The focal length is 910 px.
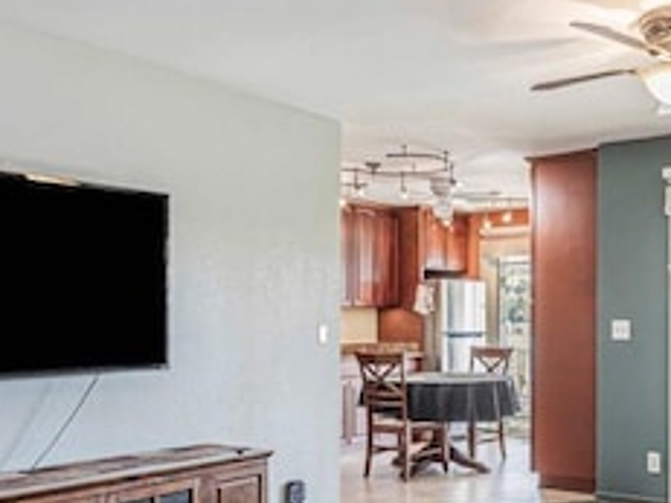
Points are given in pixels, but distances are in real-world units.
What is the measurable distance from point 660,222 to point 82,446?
3.73 m

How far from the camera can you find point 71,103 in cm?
446

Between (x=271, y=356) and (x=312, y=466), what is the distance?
0.74 meters

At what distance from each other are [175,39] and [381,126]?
1.86 metres

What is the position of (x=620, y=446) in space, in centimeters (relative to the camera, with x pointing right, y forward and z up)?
(195, 594, -134)

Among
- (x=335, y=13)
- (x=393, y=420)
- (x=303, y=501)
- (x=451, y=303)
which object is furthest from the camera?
(x=451, y=303)

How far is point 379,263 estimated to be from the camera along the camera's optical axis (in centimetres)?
993

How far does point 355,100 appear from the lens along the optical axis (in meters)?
5.20

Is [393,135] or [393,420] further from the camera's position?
[393,420]

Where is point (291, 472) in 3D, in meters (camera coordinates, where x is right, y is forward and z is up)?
(-0.23, 5.36, -1.28)

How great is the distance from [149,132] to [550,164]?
10.1 ft

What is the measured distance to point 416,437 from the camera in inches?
313

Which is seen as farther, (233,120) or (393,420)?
(393,420)

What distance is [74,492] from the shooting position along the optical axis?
12.2 ft

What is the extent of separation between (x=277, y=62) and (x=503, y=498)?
11.1 ft

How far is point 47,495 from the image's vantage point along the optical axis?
12.0 feet

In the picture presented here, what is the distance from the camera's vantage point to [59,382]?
4296 millimetres

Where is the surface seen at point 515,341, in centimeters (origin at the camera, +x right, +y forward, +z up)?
(205, 1014, -103)

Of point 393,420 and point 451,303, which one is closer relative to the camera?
point 393,420

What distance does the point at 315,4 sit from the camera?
12.1 feet

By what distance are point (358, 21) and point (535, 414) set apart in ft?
12.2

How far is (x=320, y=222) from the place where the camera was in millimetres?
5609

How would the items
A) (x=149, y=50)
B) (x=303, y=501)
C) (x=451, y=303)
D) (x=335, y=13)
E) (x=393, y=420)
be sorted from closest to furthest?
(x=335, y=13) → (x=149, y=50) → (x=303, y=501) → (x=393, y=420) → (x=451, y=303)
